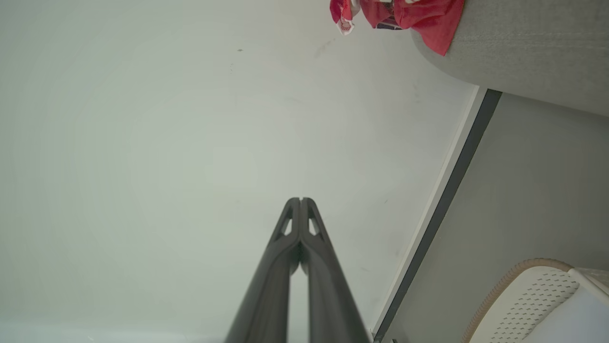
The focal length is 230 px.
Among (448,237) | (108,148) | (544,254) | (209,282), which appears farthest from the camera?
(209,282)

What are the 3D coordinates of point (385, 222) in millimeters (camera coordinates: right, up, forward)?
(256, -97, 688)

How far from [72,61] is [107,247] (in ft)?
1.667

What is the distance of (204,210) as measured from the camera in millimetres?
634

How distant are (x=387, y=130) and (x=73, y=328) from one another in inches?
53.22

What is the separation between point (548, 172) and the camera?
412 mm

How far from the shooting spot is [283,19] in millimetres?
430

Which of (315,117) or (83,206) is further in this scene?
(83,206)

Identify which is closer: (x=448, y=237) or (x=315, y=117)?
(x=315, y=117)

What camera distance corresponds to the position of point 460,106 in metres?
0.530

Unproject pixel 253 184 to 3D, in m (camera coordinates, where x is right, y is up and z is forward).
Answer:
(-0.122, 0.014, 0.603)

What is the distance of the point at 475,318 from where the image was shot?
386mm

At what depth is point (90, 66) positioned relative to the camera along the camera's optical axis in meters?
0.448

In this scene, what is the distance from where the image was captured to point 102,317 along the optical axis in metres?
0.839

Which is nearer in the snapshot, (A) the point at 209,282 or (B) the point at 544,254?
(B) the point at 544,254

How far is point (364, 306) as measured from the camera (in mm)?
888

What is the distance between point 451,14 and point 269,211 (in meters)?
0.544

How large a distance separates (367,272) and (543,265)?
21.36 inches

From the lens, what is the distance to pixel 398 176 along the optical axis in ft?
2.017

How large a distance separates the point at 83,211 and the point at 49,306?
1.733 ft

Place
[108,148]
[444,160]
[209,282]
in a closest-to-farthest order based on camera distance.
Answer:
[108,148]
[444,160]
[209,282]

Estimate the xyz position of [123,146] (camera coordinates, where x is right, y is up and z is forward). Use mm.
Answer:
(-414, 101, 535)

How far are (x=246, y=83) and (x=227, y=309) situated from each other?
0.786 m
